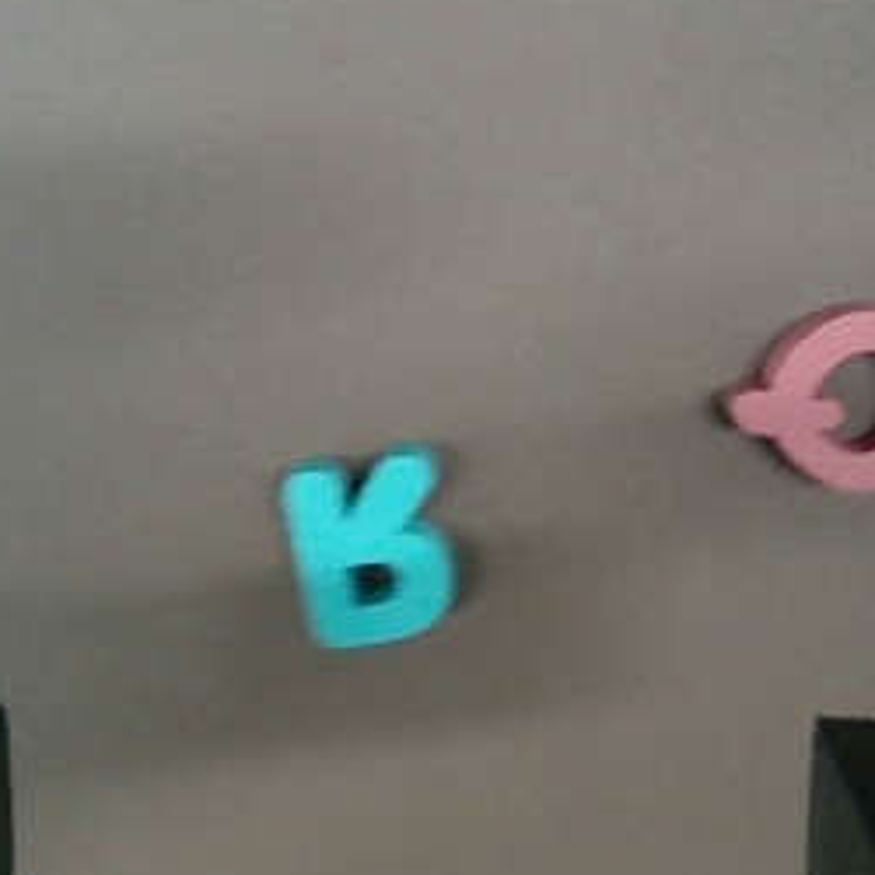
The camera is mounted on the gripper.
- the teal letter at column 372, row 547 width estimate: 27 millimetres.
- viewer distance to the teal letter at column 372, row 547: 235 millimetres.
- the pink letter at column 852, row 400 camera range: 238 millimetres.
